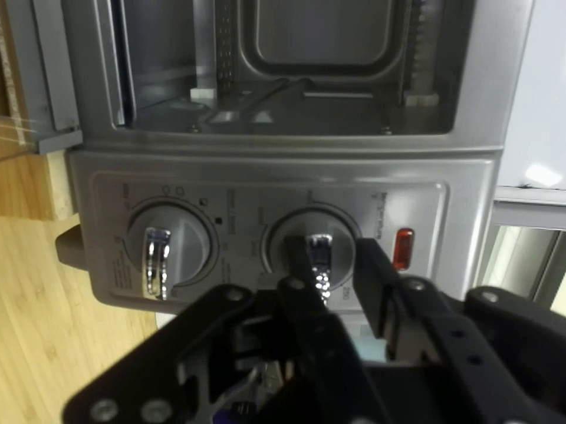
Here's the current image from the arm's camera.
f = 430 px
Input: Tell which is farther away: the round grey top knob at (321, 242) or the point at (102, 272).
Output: the point at (102, 272)
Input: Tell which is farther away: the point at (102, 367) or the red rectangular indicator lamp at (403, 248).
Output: the point at (102, 367)
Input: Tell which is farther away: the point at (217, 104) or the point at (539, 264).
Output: the point at (539, 264)
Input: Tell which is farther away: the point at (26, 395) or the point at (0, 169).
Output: the point at (26, 395)
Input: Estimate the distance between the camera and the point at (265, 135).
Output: Estimated at 16.8 cm.
